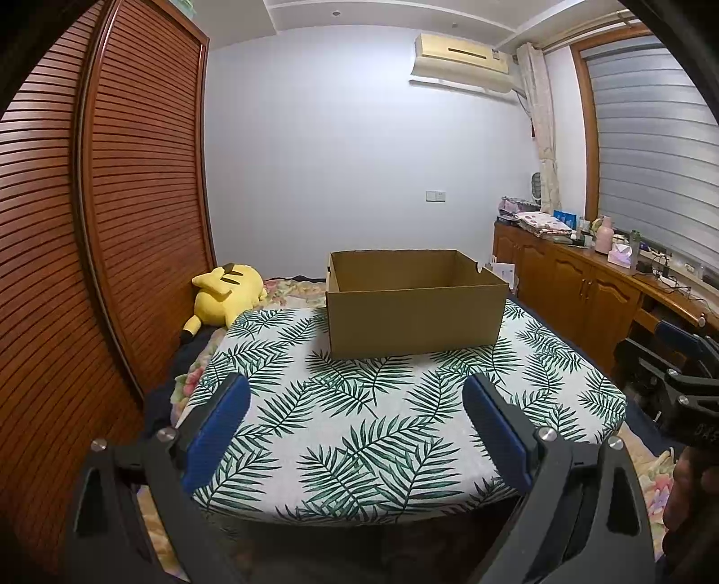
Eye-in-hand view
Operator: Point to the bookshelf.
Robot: not in this picture
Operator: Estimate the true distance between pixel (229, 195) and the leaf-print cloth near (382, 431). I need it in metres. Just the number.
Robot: 2.19
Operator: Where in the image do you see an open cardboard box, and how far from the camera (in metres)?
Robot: (413, 310), 0.42 meters
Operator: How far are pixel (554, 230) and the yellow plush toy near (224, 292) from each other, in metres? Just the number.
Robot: 1.99
